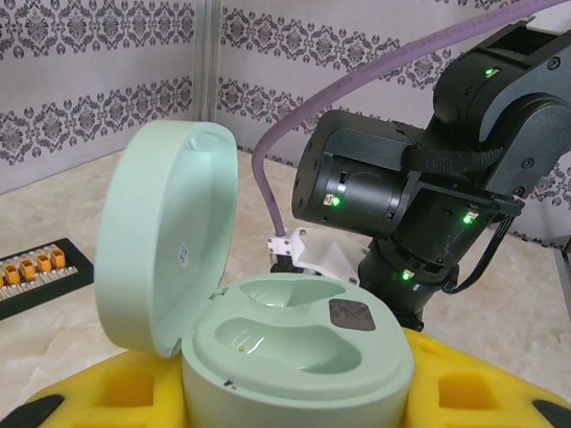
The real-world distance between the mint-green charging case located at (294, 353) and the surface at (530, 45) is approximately 9.3 inches.
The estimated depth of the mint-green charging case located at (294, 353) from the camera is 2.8 inches.
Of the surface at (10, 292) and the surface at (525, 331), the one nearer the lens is the surface at (10, 292).
